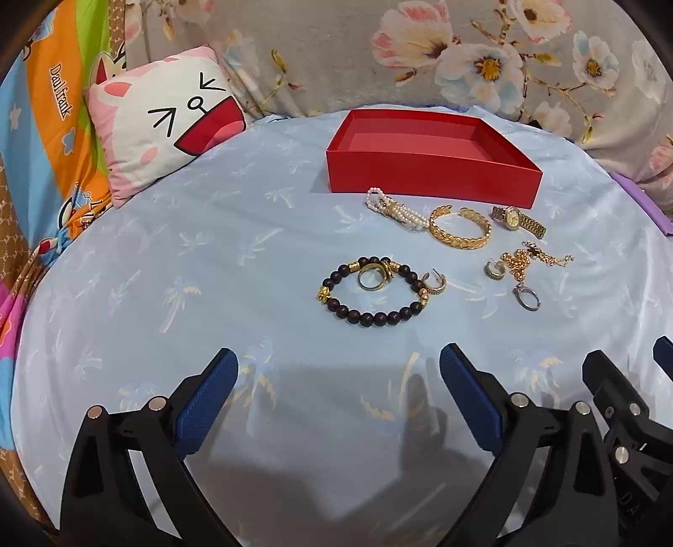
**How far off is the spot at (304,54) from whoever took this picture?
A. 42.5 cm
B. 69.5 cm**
A

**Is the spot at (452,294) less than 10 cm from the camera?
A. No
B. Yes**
A

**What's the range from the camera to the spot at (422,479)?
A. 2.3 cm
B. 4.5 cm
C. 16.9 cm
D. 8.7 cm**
D

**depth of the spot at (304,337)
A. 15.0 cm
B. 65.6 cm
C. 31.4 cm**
A

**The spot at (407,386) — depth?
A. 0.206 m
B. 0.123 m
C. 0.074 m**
B

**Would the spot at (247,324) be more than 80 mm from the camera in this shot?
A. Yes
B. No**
A

